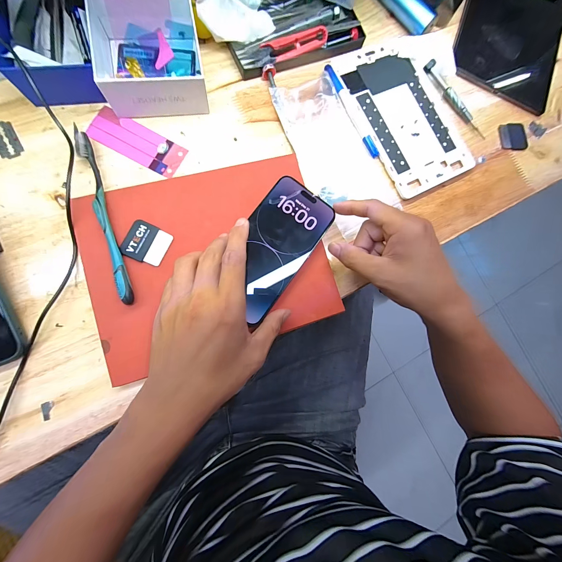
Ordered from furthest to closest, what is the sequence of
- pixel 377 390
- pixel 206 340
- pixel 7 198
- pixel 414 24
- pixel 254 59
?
1. pixel 377 390
2. pixel 414 24
3. pixel 254 59
4. pixel 7 198
5. pixel 206 340

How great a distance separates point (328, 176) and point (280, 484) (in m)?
0.372

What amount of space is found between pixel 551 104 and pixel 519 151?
0.100m

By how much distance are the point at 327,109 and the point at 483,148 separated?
0.742 feet

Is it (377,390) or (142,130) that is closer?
(142,130)

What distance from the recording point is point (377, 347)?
1.033 metres

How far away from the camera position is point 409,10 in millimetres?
328

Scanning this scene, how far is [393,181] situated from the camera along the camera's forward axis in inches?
12.38

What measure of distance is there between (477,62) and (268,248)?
405mm

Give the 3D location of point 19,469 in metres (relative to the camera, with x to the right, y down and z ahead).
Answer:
(-0.239, 0.173, 0.227)

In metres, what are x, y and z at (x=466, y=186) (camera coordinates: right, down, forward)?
(0.250, -0.127, 0.333)

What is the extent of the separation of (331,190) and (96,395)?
0.334 meters

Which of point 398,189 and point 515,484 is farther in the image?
point 398,189

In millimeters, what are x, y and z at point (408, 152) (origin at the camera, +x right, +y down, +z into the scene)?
(165, -166, 321)

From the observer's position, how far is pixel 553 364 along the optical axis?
1397 millimetres

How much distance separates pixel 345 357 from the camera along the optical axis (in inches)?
16.84

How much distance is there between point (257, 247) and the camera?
0.868 feet

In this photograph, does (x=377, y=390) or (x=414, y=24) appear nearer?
(x=414, y=24)

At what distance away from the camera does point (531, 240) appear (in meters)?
1.263

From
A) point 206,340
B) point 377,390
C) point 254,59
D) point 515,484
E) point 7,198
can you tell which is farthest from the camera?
point 377,390

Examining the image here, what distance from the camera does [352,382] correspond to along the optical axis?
43.4 cm

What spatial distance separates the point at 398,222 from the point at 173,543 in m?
0.414

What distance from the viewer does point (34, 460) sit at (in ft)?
0.748
